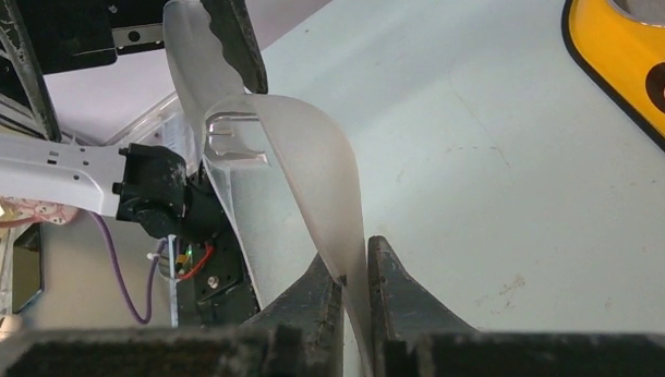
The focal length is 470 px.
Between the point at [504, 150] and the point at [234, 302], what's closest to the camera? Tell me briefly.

The point at [504, 150], I think.

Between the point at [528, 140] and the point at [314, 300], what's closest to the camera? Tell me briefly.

The point at [314, 300], I think.

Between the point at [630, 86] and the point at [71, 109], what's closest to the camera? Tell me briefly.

The point at [630, 86], I think.

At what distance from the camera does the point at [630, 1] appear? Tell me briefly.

Roughly 43.1 centimetres from the viewpoint.

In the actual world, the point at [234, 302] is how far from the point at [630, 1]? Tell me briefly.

approx 52.5 centimetres

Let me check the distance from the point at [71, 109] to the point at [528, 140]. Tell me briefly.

Looks like 74.5 centimetres.

